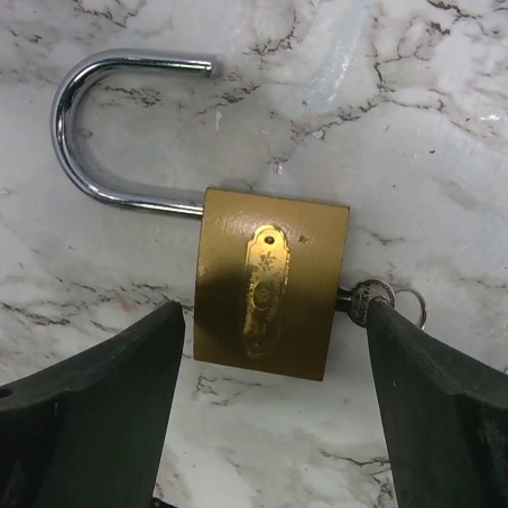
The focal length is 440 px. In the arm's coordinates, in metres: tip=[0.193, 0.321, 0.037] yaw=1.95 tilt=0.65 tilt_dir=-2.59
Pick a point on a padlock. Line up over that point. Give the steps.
Padlock: at (269, 295)
Going straight down, the gripper lands at: (278, 308)
Error right in the image ≈ -0.004 m
Error up in the image ≈ 0.005 m
Image right, in the arm's axes = (cos(yaw), sin(yaw)) = (cos(1.95), sin(1.95)) = (-0.370, 0.929)
Image up, in the arm's axes = (-sin(yaw), cos(yaw)) = (-0.929, -0.370)
Move = error right × image right + error up × image up = -0.004 × (-0.370, 0.929) + 0.005 × (-0.929, -0.370) = (-0.003, -0.006) m
Goal = tip + move = (0.193, 0.321) + (-0.003, -0.006) = (0.190, 0.315) m
Distance to move = √((-0.003)² + (-0.006)²) = 0.007 m
Lined up already (within 0.02 m)? 0.007 < 0.02, so yes
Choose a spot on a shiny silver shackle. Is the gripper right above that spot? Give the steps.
Shiny silver shackle: at (102, 185)
Going straight down, the gripper lands at: (278, 308)
Error right in the image ≈ -0.068 m
Error up in the image ≈ 0.042 m
Image right, in the arm's axes = (cos(yaw), sin(yaw)) = (cos(1.95), sin(1.95)) = (-0.370, 0.929)
Image up, in the arm's axes = (-sin(yaw), cos(yaw)) = (-0.929, -0.370)
Move = error right × image right + error up × image up = -0.068 × (-0.370, 0.929) + 0.042 × (-0.929, -0.370) = (-0.014, -0.079) m
Goal = tip + move = (0.193, 0.321) + (-0.014, -0.079) = (0.179, 0.242) m
Distance to move = √((-0.014)² + (-0.079)²) = 0.080 m
Lined up (within 0.02 m)? 0.080 ≥ 0.02, so no
